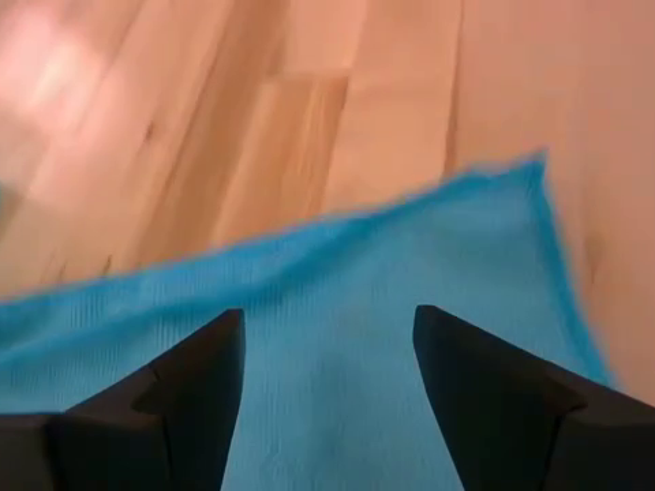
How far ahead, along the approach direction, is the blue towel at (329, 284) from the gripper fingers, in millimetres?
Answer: That'd be 45mm.
